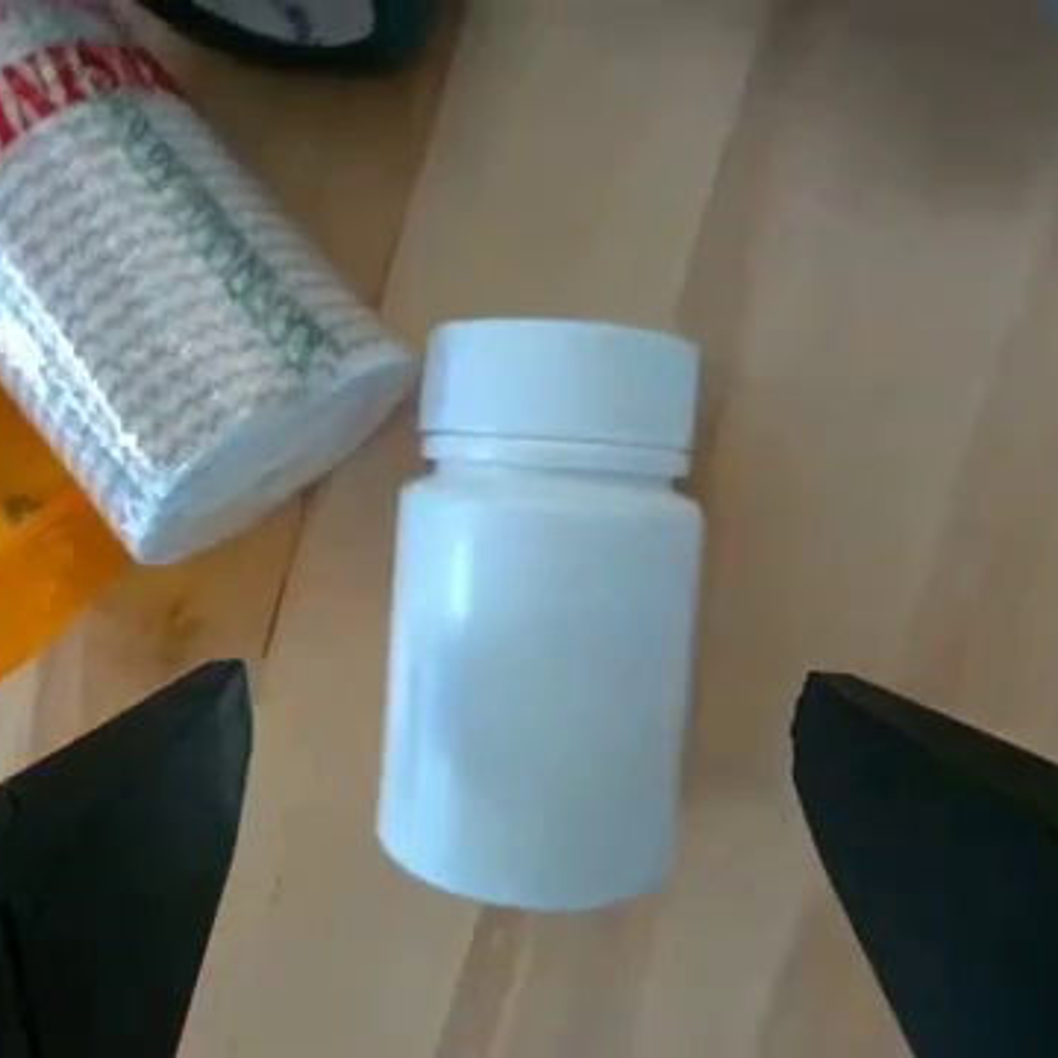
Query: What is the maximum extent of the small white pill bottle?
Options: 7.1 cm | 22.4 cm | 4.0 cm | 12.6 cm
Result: 7.1 cm
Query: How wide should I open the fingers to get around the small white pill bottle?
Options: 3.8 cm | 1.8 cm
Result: 3.8 cm
